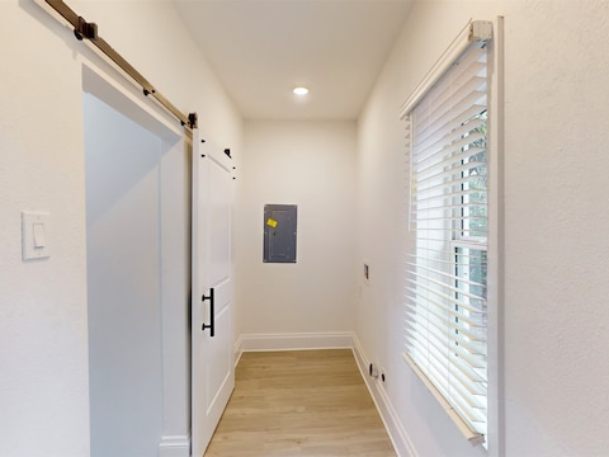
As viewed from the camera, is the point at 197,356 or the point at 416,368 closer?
the point at 416,368

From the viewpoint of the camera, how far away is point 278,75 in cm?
259

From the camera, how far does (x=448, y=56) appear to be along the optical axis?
46.2 inches

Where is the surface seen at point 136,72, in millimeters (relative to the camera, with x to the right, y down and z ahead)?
(-665, -620, 1360)

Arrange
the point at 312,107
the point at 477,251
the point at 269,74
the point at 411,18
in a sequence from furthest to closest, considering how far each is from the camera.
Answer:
the point at 312,107 > the point at 269,74 > the point at 411,18 > the point at 477,251

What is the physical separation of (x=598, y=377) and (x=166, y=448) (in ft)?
7.13

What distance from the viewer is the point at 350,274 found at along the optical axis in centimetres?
377

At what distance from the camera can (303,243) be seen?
3749 mm

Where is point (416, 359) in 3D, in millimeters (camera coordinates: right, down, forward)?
(564, 654, 1611)

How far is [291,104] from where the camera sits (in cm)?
322

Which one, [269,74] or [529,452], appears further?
[269,74]

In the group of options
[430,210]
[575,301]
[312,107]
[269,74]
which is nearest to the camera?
[575,301]

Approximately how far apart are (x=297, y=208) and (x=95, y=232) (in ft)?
6.90

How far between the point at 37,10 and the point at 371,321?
2.67m

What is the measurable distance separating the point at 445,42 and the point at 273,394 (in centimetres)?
274

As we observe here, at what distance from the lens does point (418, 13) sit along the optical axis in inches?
64.7

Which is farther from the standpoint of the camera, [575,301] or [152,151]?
[152,151]

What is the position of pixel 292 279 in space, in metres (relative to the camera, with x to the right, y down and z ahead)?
(-0.12, 0.59, 3.77)

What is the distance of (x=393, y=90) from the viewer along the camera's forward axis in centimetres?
212

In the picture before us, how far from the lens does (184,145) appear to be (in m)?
1.97

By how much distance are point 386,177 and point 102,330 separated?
202 centimetres

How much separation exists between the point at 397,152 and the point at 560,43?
1.32 meters

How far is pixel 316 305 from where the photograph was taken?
3.78 metres
